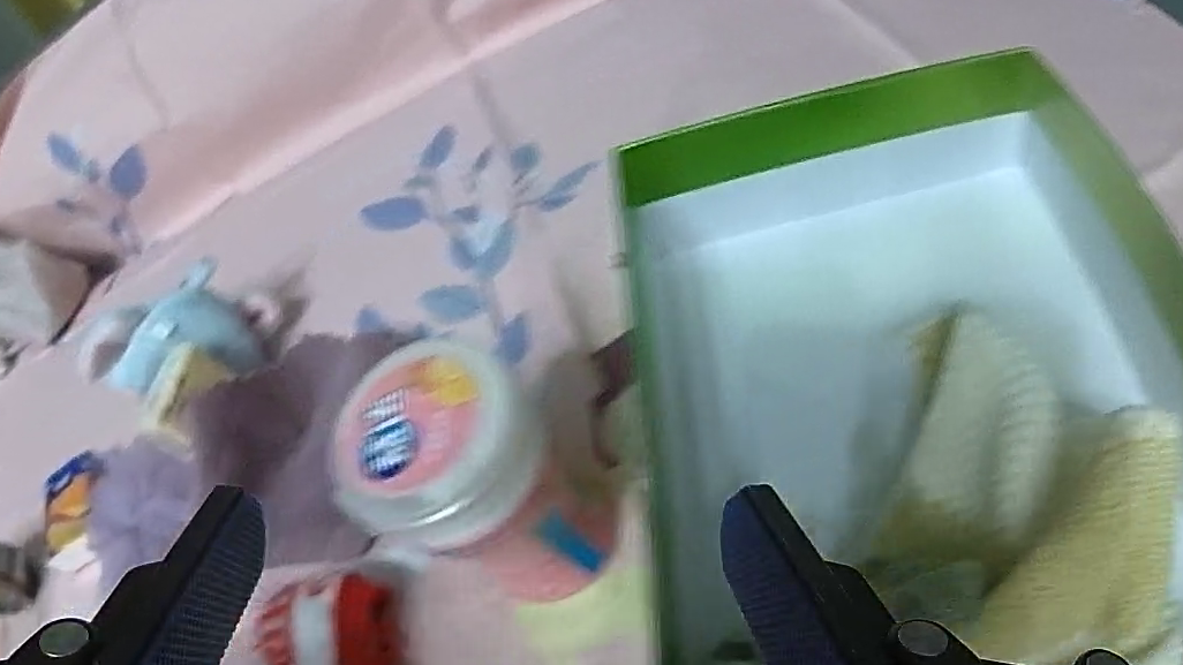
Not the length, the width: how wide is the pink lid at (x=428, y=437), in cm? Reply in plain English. The physical width of the pink lid at (x=428, y=437) comes out to 6.3 cm.
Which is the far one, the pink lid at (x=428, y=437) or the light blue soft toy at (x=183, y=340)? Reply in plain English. Comparing the pink lid at (x=428, y=437) with the light blue soft toy at (x=183, y=340), the object at greater depth is the light blue soft toy.
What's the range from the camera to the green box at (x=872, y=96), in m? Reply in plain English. In camera coordinates, the green box at (x=872, y=96) has a depth of 0.263 m.
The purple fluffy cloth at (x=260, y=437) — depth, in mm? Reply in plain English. The distance from the camera to the purple fluffy cloth at (x=260, y=437) is 341 mm.
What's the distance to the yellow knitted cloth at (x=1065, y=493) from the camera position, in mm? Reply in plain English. Looking through the camera, the yellow knitted cloth at (x=1065, y=493) is about 154 mm away.
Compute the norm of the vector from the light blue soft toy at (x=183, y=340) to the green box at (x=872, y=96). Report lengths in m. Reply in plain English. A straight line from the light blue soft toy at (x=183, y=340) to the green box at (x=872, y=96) would be 0.364 m long.
